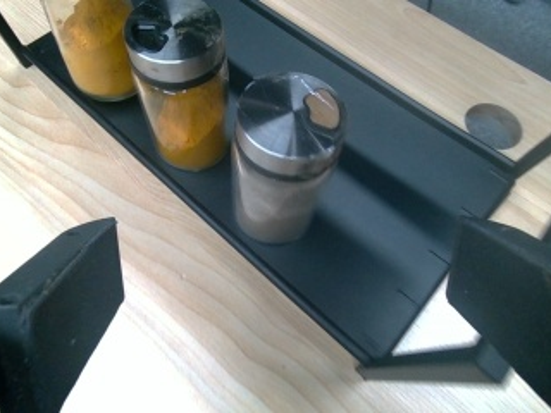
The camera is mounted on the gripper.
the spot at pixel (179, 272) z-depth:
27.7 cm.
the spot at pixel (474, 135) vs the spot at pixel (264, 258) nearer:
The spot at pixel (264, 258).
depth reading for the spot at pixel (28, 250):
27.3 cm.
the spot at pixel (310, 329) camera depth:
26.8 cm.
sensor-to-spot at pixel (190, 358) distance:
25.2 cm.
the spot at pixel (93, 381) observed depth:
23.9 cm.
